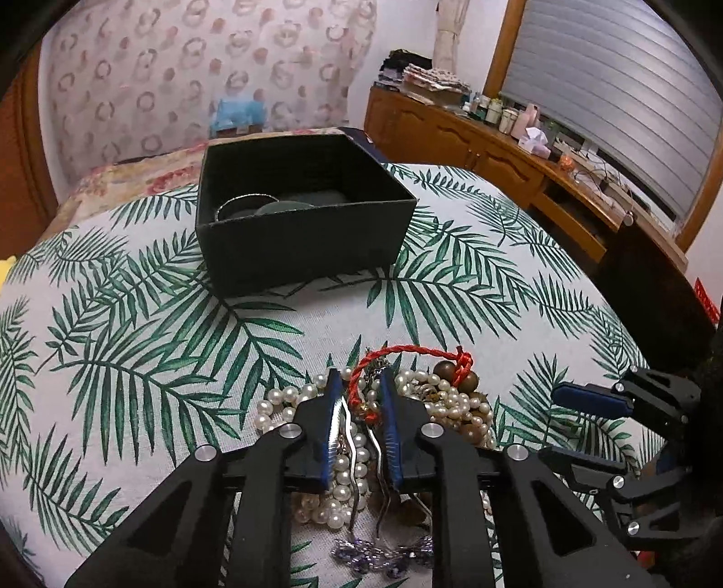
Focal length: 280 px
> Point to a black box.
(298, 217)
